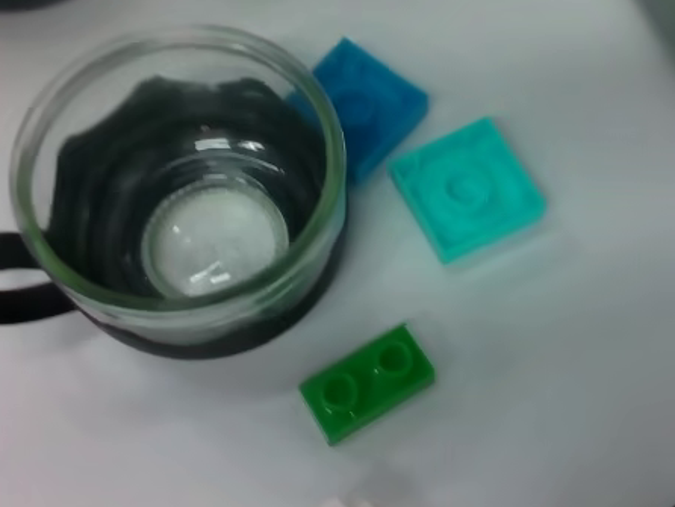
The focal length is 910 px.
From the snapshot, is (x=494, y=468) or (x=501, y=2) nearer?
(x=494, y=468)

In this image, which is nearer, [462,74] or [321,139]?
[321,139]

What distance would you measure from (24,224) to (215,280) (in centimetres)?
5.2

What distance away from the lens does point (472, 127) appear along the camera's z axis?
0.250 meters

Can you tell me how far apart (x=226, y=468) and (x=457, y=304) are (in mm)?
71

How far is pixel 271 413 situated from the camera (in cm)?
23.2

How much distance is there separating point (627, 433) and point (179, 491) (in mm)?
110

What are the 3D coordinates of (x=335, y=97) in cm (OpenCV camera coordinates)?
(-0.1, -4.4, 25.8)

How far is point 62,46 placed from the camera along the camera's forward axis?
28.4 centimetres

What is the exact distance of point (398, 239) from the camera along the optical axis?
24.9cm

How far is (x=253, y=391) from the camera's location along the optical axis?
0.769 feet

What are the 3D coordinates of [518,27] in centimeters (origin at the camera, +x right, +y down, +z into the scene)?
(5.5, -6.9, 27.5)

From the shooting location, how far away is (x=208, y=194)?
25.1cm

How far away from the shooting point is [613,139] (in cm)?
25.7

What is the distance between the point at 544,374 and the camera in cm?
23.1

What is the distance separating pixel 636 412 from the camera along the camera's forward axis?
0.738ft

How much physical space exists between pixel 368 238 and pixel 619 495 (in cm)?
9.1

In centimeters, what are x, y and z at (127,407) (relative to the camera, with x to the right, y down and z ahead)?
(-5.2, 3.9, 23.5)

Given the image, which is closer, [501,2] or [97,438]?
[97,438]

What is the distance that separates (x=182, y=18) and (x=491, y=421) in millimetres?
154

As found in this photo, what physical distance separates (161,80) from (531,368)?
0.119 metres
